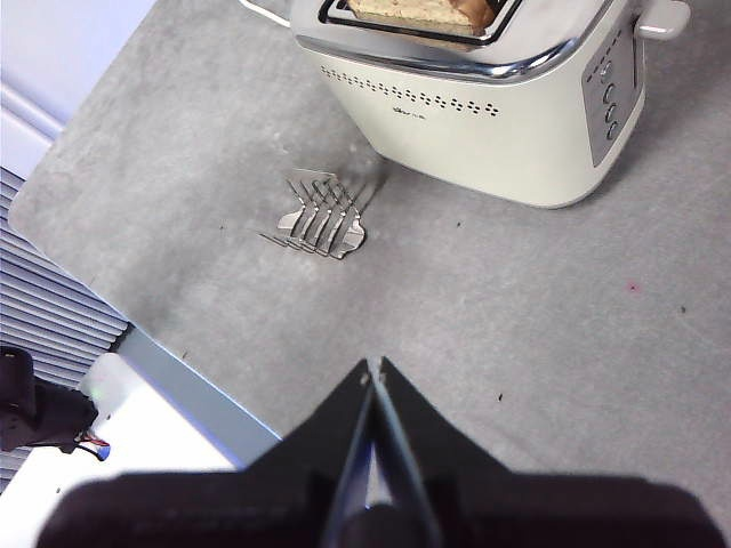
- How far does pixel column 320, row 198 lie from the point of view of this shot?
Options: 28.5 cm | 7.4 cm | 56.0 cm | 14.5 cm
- 56.0 cm
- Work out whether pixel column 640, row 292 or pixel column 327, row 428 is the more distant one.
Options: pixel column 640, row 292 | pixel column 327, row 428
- pixel column 640, row 292
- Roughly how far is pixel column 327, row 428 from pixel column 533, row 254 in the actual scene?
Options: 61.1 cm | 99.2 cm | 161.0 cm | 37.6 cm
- 37.6 cm
